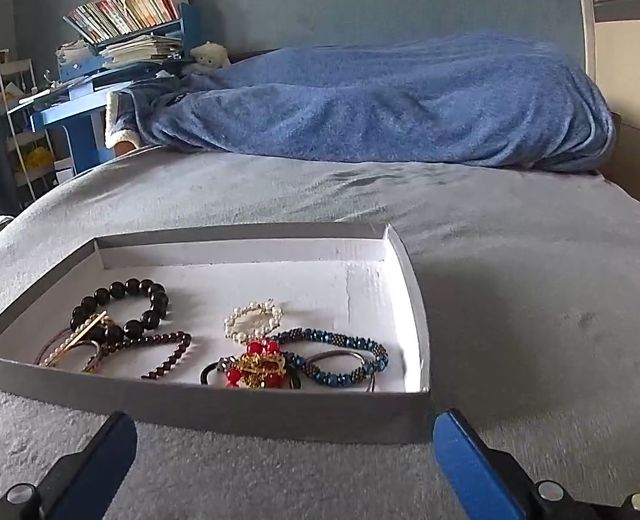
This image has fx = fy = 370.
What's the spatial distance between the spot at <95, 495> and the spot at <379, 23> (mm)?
Around 1810 millimetres
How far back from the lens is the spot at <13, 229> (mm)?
Around 484 millimetres
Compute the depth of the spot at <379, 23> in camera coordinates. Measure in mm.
Around 1426 millimetres
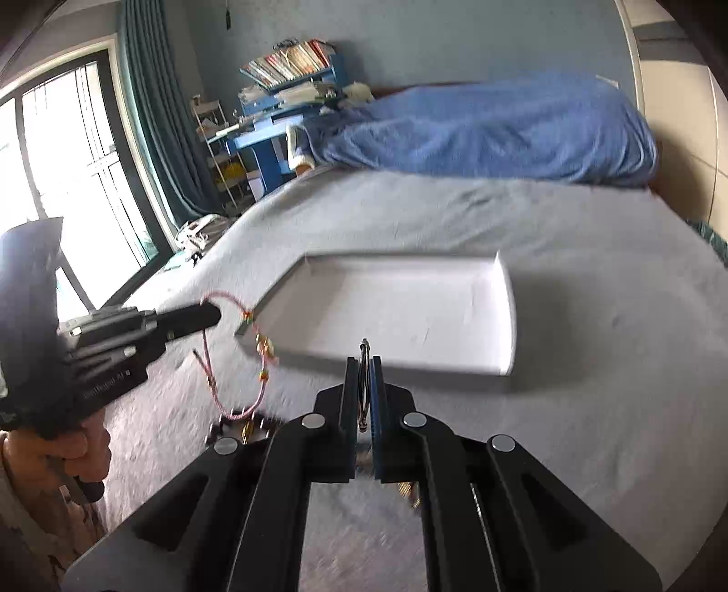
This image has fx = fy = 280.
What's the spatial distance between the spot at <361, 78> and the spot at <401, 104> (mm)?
Around 659 millimetres
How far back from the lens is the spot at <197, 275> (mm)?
Around 530 millimetres
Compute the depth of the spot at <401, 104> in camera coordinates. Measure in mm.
Around 996 millimetres
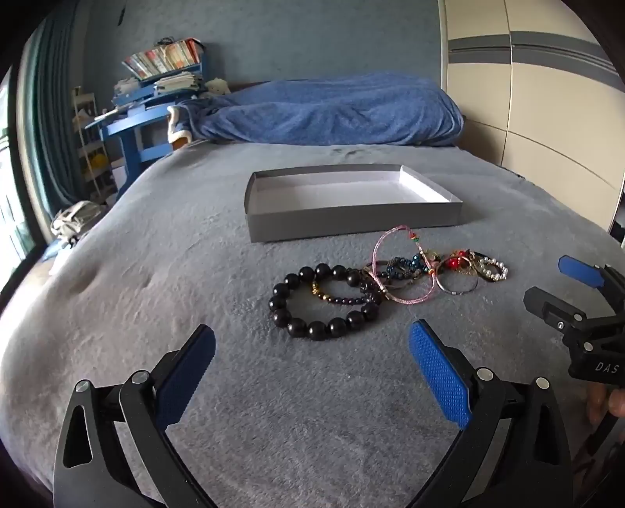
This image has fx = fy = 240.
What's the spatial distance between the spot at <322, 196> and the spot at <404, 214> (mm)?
Around 148 millimetres
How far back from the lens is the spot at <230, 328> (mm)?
Around 175 millimetres
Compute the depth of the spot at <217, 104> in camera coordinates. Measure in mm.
Around 1009 millimetres
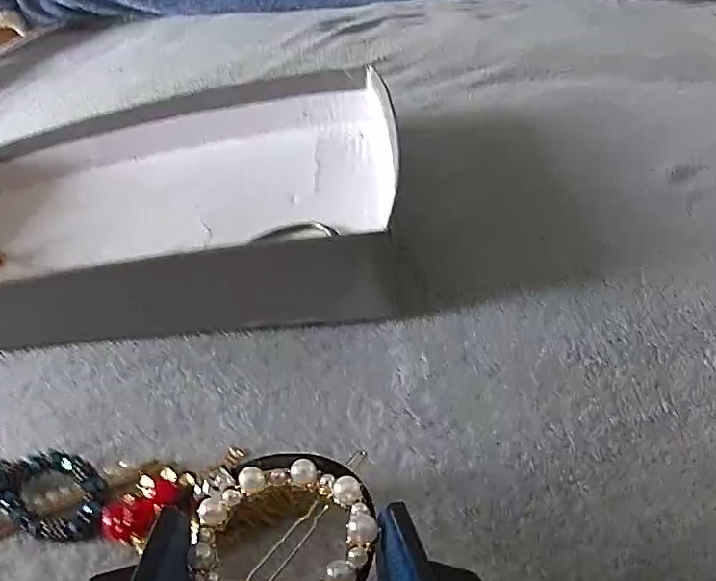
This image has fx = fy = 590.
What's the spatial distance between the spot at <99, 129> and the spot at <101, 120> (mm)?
Around 6 millimetres
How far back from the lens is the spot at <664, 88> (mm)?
Around 401 millimetres
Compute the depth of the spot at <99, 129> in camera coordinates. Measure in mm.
Around 356 millimetres
